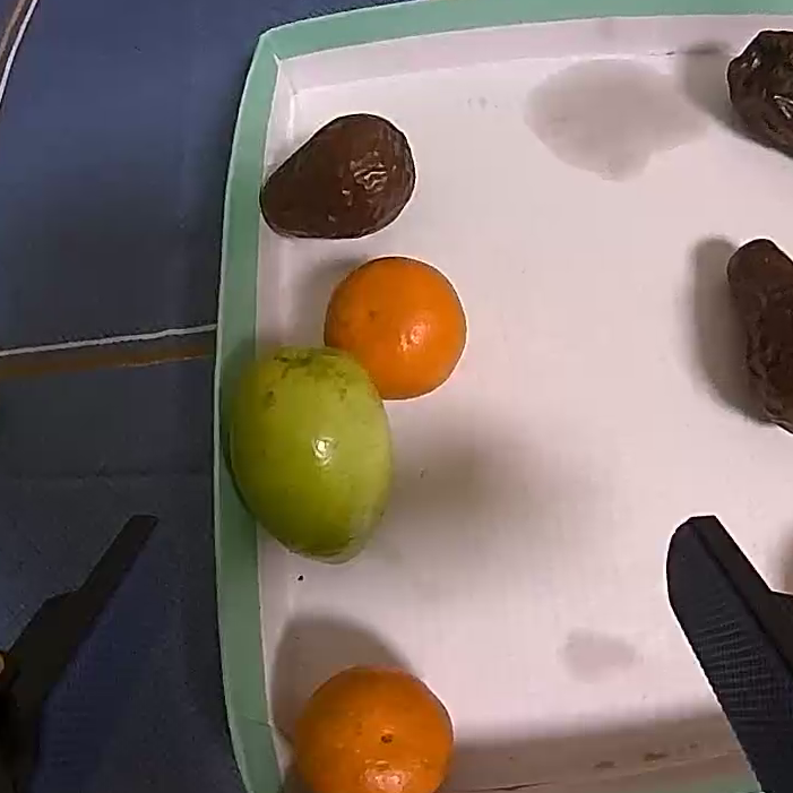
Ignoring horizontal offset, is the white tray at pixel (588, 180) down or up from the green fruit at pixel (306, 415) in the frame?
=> up
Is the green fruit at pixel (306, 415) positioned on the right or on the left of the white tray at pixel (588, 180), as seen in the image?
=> left
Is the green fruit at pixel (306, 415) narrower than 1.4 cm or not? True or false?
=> false
